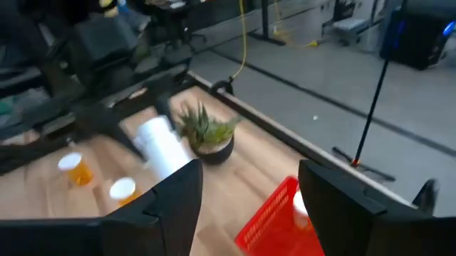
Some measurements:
<question>Suppose the camera faces due south. Is the round white cap at pixel (122,188) on the west or east side of the potted plant?</question>
<answer>east</answer>
<question>Someone meant to say 'the left one' of the round white cap at pixel (122,188) and the potted plant, as the camera sees them, but said 'the right one' by mistake. Which did they intend, the round white cap at pixel (122,188) or the potted plant?</question>
<answer>the round white cap</answer>
<question>With a gradient filter shading the lower part of the frame, which of the round white cap at pixel (122,188) or the potted plant receives heavier shading?</question>
<answer>the round white cap</answer>
